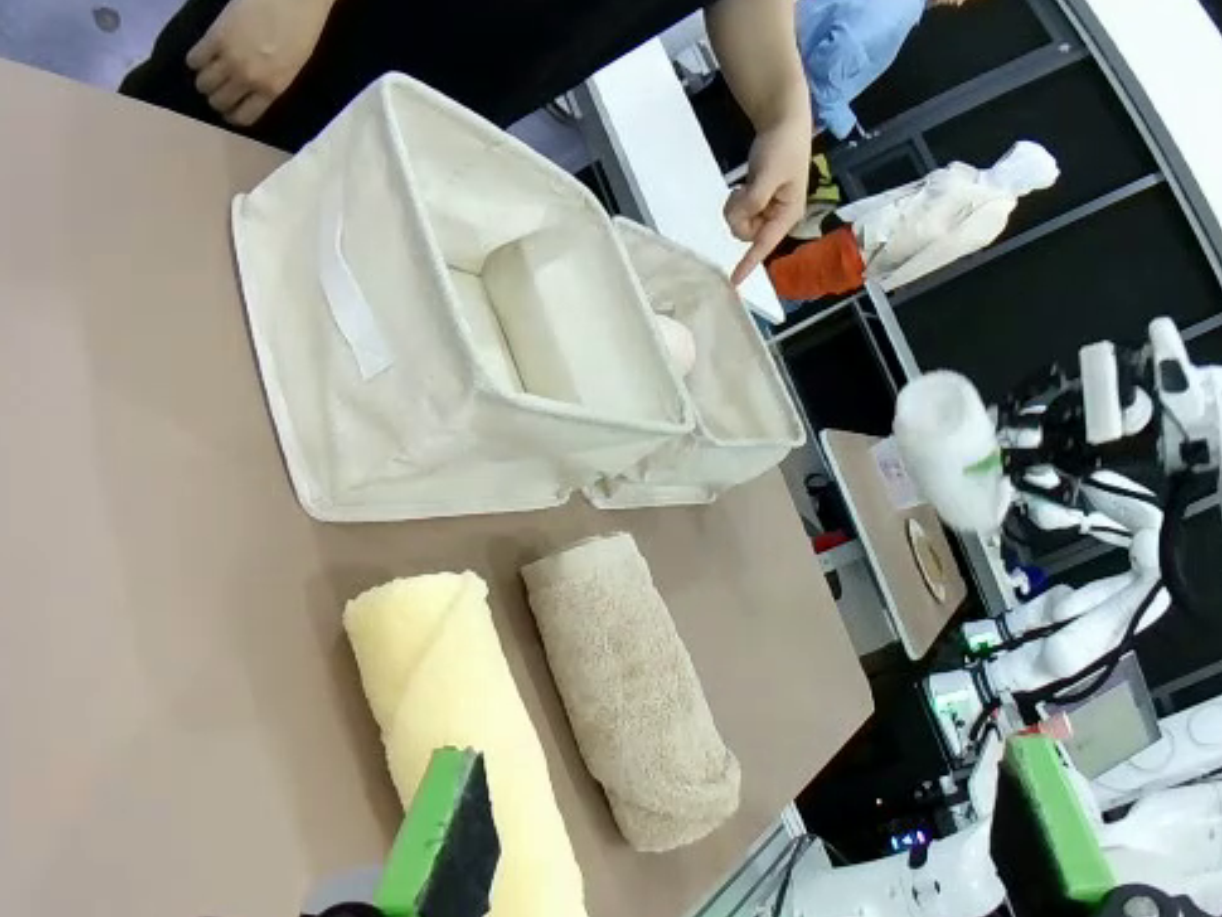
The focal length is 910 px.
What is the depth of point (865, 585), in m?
2.312
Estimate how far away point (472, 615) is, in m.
0.441
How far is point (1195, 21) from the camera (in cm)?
339.9
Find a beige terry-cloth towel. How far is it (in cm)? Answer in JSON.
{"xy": [653, 749], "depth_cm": 55.9}
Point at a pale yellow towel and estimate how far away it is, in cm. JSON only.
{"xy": [437, 673], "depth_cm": 41.7}
